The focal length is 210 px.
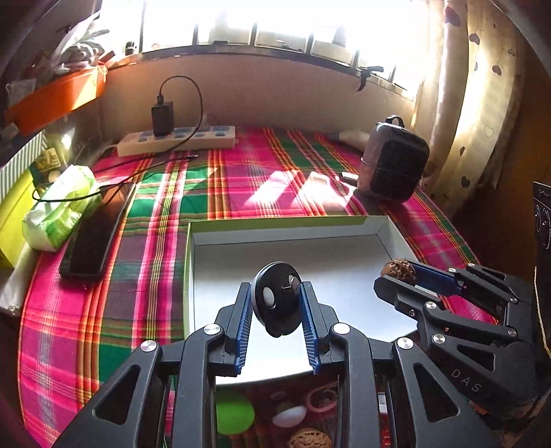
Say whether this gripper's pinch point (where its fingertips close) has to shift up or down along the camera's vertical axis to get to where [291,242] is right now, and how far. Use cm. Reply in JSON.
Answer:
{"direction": "up", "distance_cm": 2.5}

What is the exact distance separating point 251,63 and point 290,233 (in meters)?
0.434

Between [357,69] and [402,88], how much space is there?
192 mm

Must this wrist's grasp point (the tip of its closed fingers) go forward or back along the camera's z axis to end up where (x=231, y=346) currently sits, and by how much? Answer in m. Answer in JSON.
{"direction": "back", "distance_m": 0.059}

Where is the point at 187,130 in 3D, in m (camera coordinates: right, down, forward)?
(-0.184, -0.217, 0.379)

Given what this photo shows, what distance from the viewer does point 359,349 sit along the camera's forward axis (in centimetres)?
6.5

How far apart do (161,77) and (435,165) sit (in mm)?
704

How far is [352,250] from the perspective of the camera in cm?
24.7

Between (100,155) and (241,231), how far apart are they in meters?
0.423

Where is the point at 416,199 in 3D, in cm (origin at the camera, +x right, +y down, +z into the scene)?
(31.5, -7.9, 39.3)

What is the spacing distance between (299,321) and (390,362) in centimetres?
6.1

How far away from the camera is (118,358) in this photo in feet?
0.399

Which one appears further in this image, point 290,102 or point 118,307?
point 290,102

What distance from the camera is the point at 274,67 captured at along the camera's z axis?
398mm

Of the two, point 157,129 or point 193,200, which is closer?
point 193,200

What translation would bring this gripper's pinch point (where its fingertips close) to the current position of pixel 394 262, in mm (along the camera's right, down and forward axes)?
(89, -14, 10)

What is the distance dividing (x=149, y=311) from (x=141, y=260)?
0.062 metres

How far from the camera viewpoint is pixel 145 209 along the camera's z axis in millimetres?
243

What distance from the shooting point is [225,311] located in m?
0.092

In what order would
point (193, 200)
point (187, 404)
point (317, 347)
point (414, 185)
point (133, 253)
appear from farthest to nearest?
point (414, 185) > point (193, 200) > point (133, 253) > point (317, 347) > point (187, 404)

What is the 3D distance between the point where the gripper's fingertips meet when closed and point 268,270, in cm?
2.4

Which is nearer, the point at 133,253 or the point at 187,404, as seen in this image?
the point at 187,404

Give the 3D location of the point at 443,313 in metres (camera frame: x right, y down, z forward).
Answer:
(0.096, 0.045, 0.087)

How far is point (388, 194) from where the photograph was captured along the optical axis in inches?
12.79

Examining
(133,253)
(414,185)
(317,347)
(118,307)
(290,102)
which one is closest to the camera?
(317,347)

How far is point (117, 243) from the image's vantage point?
0.200 metres

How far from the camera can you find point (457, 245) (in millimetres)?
305
